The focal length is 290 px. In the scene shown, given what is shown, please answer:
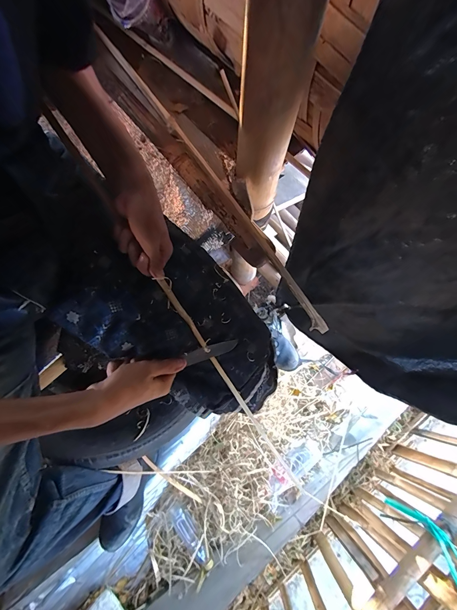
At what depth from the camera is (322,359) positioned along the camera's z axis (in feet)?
3.534

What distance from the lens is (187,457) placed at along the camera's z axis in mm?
870

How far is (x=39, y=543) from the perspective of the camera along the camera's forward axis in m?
0.444

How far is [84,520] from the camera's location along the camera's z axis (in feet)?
1.890

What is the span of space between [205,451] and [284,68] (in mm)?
946

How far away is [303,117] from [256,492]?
3.204 ft

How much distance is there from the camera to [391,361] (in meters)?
0.604

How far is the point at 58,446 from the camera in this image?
600 mm

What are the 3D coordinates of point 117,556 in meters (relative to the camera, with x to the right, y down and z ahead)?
(-0.331, 0.750, 0.856)

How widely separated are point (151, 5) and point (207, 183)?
0.338 metres

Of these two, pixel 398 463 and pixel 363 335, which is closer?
pixel 363 335

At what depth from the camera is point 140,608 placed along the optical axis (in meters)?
0.842

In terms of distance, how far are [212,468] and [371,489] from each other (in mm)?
549

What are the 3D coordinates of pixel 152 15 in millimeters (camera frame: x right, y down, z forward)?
(-144, -551, 546)

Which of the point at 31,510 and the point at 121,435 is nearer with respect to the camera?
the point at 31,510

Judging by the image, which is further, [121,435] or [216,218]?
[121,435]

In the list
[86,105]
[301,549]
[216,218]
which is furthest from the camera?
[301,549]

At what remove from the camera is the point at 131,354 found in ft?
1.289

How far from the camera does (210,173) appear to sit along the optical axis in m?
0.535

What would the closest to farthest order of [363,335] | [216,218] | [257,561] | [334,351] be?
[216,218] → [363,335] → [334,351] → [257,561]

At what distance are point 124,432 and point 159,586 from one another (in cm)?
59.6

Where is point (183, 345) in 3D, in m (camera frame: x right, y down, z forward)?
(-0.063, 0.058, 0.404)

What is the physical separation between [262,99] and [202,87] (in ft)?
1.102
